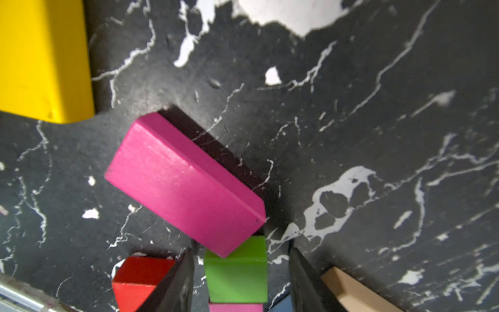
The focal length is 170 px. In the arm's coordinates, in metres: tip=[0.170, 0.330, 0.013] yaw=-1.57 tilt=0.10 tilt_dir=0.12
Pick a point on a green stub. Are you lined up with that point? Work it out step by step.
Green stub: pixel (236, 273)
Going straight down, the gripper lands at: (243, 257)
Error right in the image ~ -0.003 m
Error up in the image ~ 0.003 m
Image right, in the arm's axes = (cos(yaw), sin(yaw)) = (cos(-1.57), sin(-1.57)) = (0.001, -1.000)
Image up, in the arm's axes = (-sin(yaw), cos(yaw)) = (1.000, 0.001)
Move = error right * image right + error up * image up = -0.003 * (0.001, -1.000) + 0.003 * (1.000, 0.001) = (0.003, 0.003) m
Target = tip + move = (0.170, 0.330) + (0.003, 0.003) = (0.173, 0.333) m
Length of the move = sqrt(0.003**2 + 0.003**2) = 0.004 m
Lined up (within 0.02 m)? 0.004 < 0.02, so yes
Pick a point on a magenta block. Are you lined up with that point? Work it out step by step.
Magenta block: pixel (186, 183)
Going straight down, the gripper lands at: (243, 257)
Error right in the image ~ -0.022 m
Error up in the image ~ 0.049 m
Image right, in the arm's axes = (cos(yaw), sin(yaw)) = (cos(-1.57), sin(-1.57)) = (0.001, -1.000)
Image up, in the arm's axes = (-sin(yaw), cos(yaw)) = (1.000, 0.001)
Move = error right * image right + error up * image up = -0.022 * (0.001, -1.000) + 0.049 * (1.000, 0.001) = (0.049, 0.022) m
Target = tip + move = (0.170, 0.330) + (0.049, 0.022) = (0.219, 0.352) m
Length of the move = sqrt(0.049**2 + 0.022**2) = 0.054 m
Lined up (within 0.02 m)? 0.054 >= 0.02, so no
